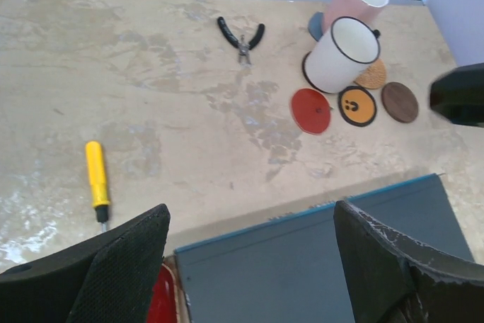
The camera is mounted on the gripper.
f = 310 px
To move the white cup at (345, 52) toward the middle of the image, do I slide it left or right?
left
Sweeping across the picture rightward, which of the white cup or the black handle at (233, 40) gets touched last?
the white cup
